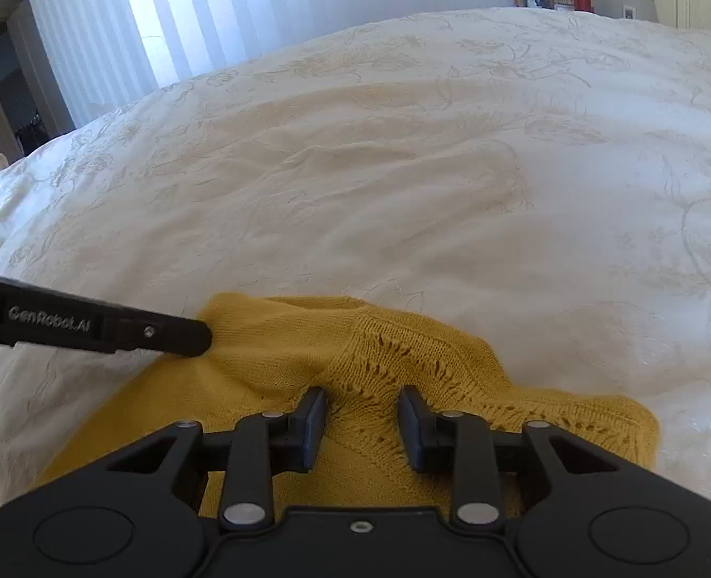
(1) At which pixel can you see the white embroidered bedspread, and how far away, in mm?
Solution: column 412, row 182, 262 mm
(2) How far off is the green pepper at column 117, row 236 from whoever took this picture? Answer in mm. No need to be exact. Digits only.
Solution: green pepper not found
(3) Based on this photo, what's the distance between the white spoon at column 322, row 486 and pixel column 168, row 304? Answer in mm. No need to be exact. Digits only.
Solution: no white spoon visible
